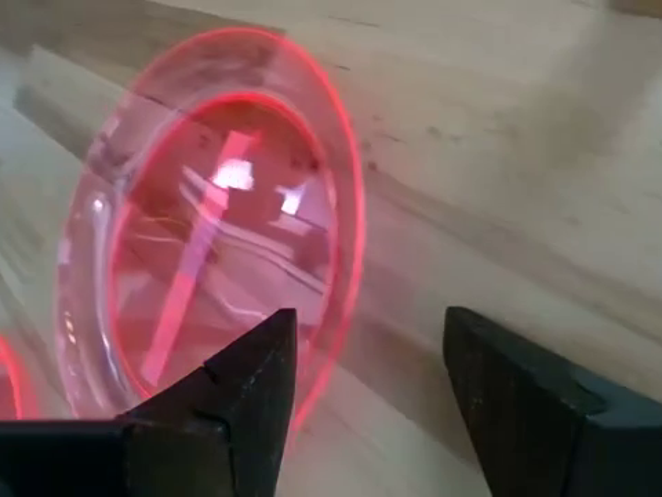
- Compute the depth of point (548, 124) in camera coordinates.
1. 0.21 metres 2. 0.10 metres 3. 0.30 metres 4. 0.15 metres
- 2. 0.10 metres
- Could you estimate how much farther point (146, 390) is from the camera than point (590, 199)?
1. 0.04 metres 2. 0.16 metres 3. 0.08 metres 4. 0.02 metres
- 3. 0.08 metres
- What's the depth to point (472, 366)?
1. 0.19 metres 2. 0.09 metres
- 2. 0.09 metres
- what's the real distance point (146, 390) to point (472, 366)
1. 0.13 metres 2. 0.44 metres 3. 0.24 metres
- 1. 0.13 metres
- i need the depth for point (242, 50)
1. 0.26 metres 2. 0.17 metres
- 2. 0.17 metres
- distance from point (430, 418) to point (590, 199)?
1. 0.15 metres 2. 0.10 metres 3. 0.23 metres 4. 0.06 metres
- 4. 0.06 metres
